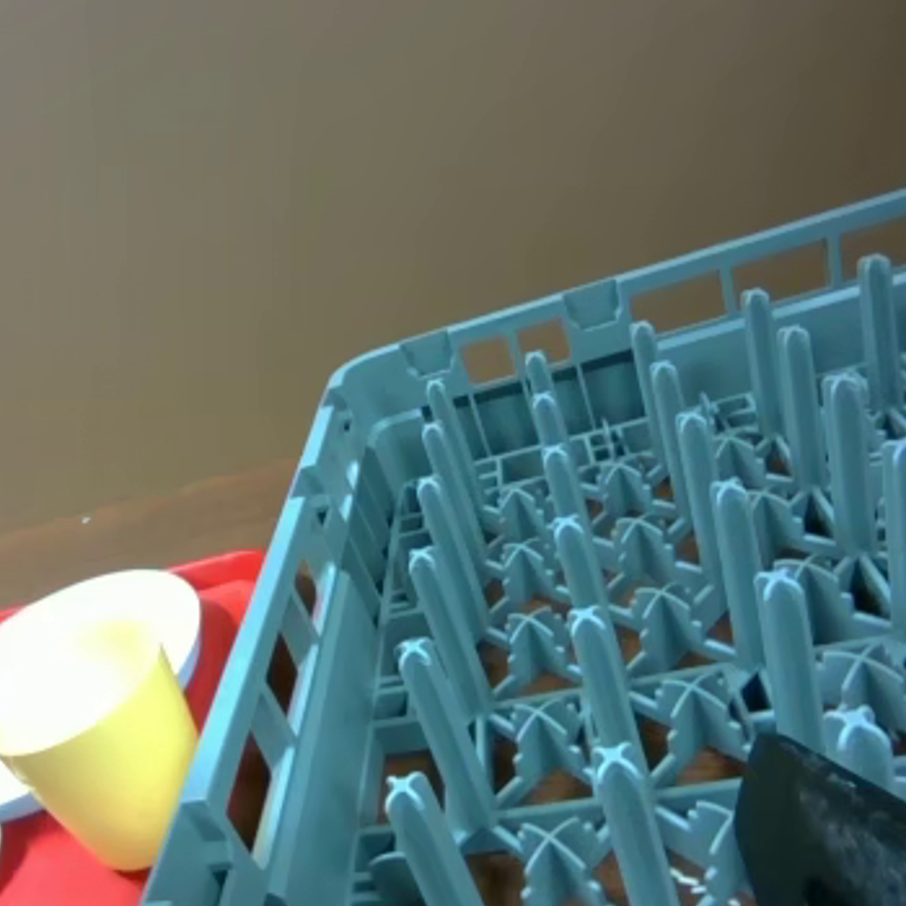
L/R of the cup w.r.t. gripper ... Left
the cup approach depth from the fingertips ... 16.0cm
